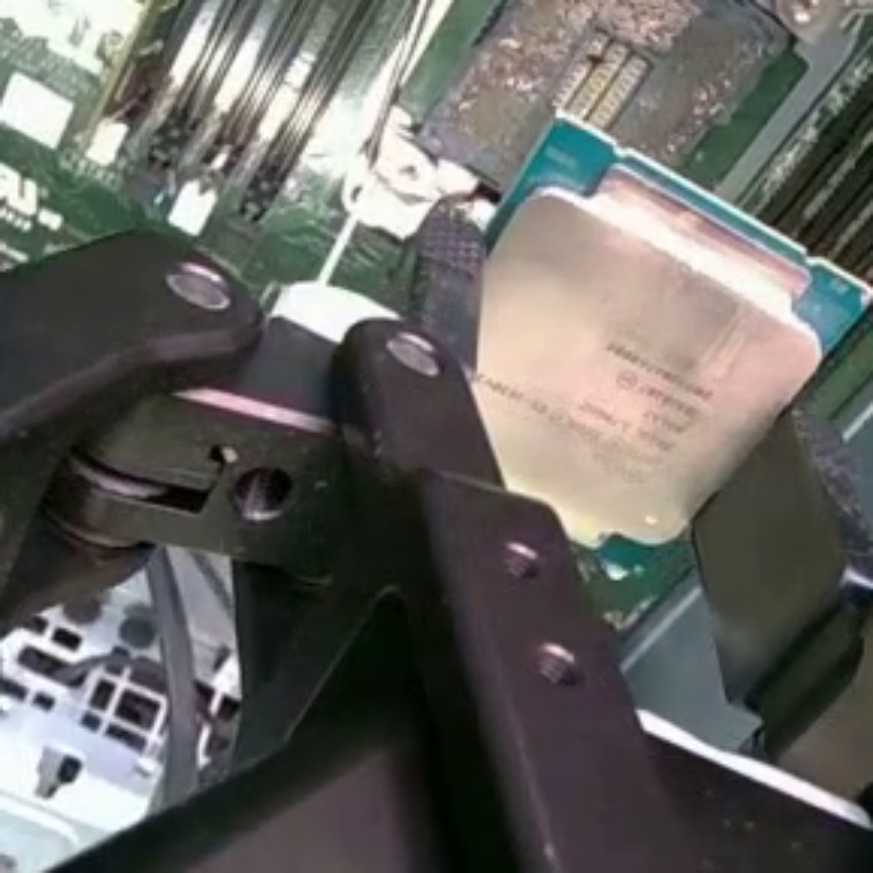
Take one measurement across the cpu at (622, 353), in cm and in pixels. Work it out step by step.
True size ≈ 4.1 cm
Edge pixels: (484, 273), (761, 434)
Apparent size = sqrt((761 - 484)^2 + (434 - 273)^2) = 320 px
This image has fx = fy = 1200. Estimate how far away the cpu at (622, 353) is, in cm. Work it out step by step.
Depth = focal length * true size / apparent size = 1200 * 4.1 / 320 = 15.4 cm
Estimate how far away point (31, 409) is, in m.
0.082
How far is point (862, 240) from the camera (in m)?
0.255
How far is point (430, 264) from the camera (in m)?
0.132
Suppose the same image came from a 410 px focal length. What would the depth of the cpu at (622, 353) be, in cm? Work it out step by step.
Depth = focal length * true size / apparent size = 410 * 4.1 / 320 = 5.3 cm
